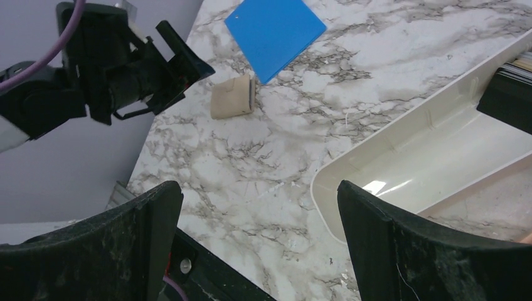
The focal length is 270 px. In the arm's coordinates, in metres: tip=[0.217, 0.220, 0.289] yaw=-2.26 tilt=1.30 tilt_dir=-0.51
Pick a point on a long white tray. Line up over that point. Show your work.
Long white tray: pixel (444, 145)
Going straight down, the gripper lands at: (377, 228)
Error right in the picture ≈ 0.098 m
Error up in the picture ≈ 0.096 m
Picture right, in the arm's axes = (cos(yaw), sin(yaw)) = (cos(-2.26), sin(-2.26)) = (-0.636, -0.772)
Picture up, in the arm's axes = (-sin(yaw), cos(yaw)) = (0.772, -0.636)
Move = error right · picture right + error up · picture up = 0.098 · (-0.636, -0.772) + 0.096 · (0.772, -0.636) = (0.012, -0.137) m
New position = tip + move = (0.217, 0.220) + (0.012, -0.137) = (0.229, 0.083) m
Length of the move = √(0.012² + (-0.137)²) = 0.138 m
Lined up already (within 0.02 m)? 0.138 ≥ 0.02, so no
